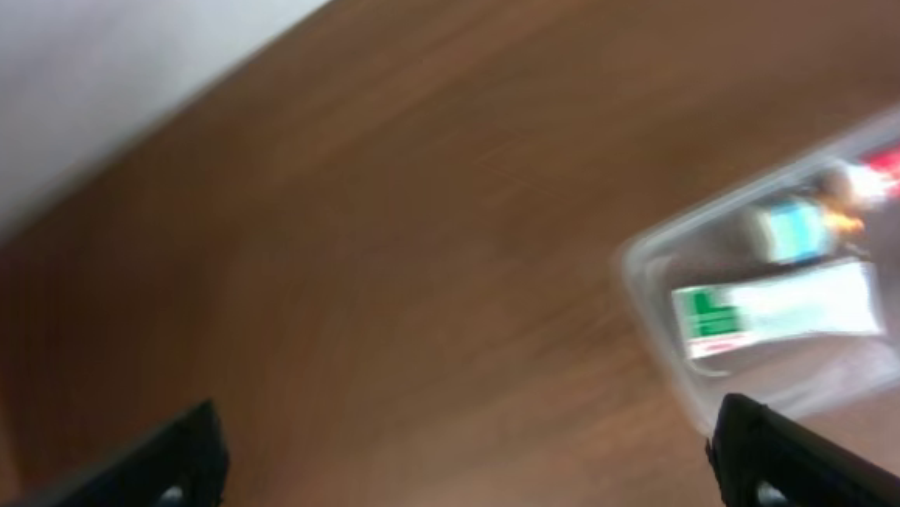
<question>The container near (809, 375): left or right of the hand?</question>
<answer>right</answer>
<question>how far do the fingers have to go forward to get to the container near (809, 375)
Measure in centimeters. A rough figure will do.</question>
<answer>22</answer>
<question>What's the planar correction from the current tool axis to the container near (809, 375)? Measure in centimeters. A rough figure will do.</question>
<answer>25 right / 18 down</answer>
